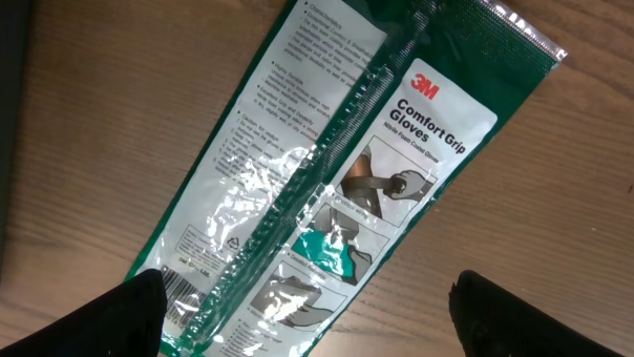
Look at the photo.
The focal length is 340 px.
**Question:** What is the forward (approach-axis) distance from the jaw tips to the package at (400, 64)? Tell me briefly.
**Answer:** The package at (400, 64): 4.5 inches.

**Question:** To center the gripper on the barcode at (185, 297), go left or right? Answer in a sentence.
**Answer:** It's left for the barcode at (185, 297).

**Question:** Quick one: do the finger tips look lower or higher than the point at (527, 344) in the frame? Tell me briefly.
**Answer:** The finger tips are higher in the frame.

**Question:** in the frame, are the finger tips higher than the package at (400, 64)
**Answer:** No.

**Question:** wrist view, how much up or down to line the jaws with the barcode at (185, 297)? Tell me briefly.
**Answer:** Approximately 4.0 inches down.

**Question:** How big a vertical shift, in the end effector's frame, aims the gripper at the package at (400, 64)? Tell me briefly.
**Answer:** Roughly 1.7 inches up.

